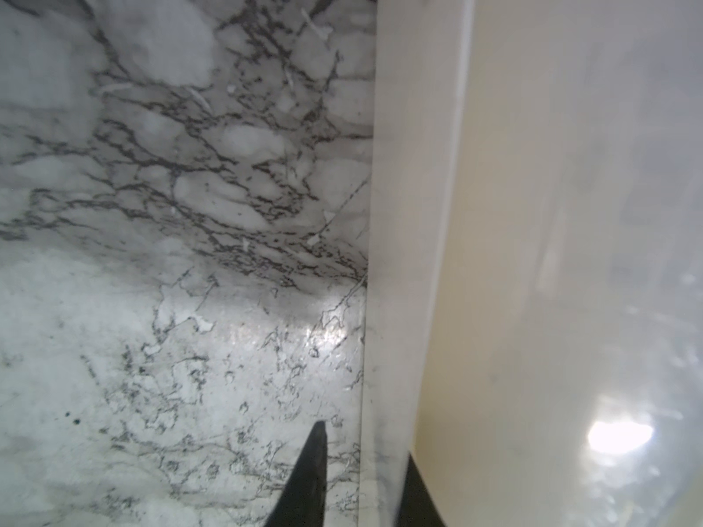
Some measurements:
The point at (x=114, y=80) or the point at (x=5, y=415): which one is nearer the camera?
1. the point at (x=5, y=415)
2. the point at (x=114, y=80)
2
For this image, determine the depth of the point at (x=102, y=384).
1. 0.077 m
2. 0.119 m
2
Is the point at (x=328, y=204) less than 0.06 m out from the lens?
1. No
2. Yes
1
Estimate, in the real 3D scene, the distance from the point at (x=8, y=288) to the point at (x=407, y=482).
1. 0.144 m
2. 1.413 m
3. 0.659 m
4. 0.308 m
1
How far does the camera sit from the point at (x=73, y=329)?
1. 0.236 m
2. 0.109 m
3. 1.101 m
4. 0.510 m
2
